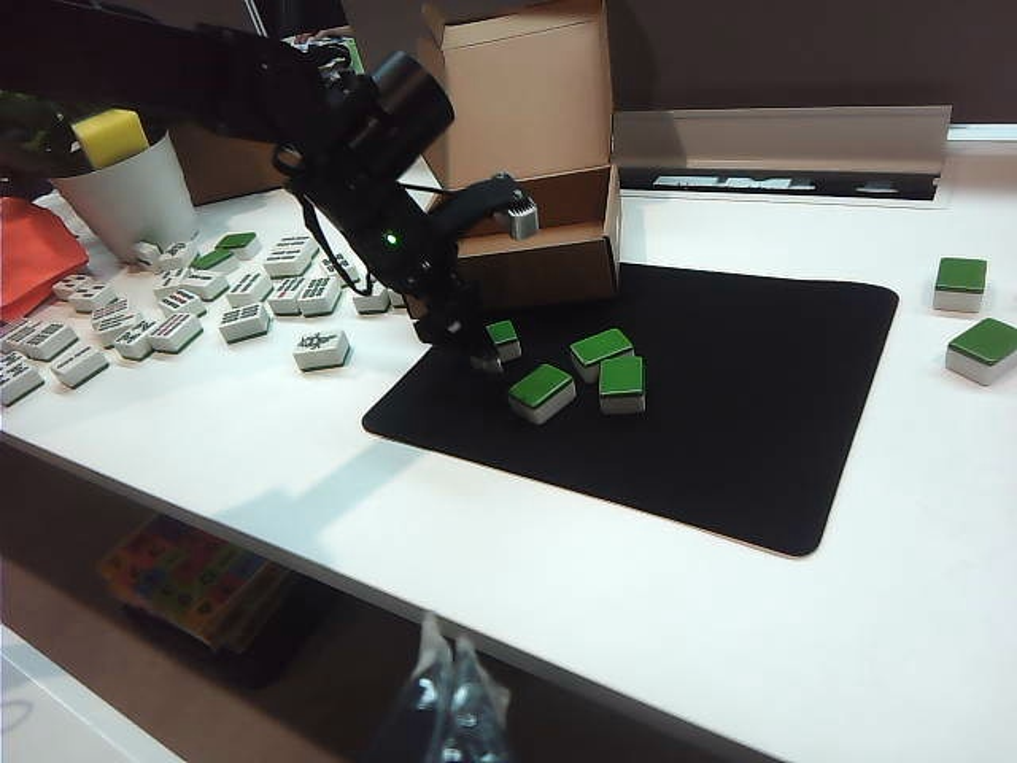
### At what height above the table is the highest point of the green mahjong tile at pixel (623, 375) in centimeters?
2.6

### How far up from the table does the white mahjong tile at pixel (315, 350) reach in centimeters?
2.2

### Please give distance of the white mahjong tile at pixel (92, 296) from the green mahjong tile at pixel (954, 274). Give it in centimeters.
89.4

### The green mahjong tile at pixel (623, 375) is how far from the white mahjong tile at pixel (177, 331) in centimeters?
48.4

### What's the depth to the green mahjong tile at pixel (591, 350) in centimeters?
57.8

